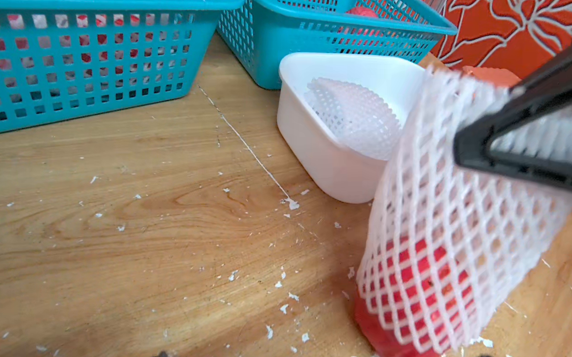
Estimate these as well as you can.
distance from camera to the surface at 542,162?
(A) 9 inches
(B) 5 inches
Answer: B
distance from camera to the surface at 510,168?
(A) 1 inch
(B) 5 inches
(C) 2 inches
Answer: B
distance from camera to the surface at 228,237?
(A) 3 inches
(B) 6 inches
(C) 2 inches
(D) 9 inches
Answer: D
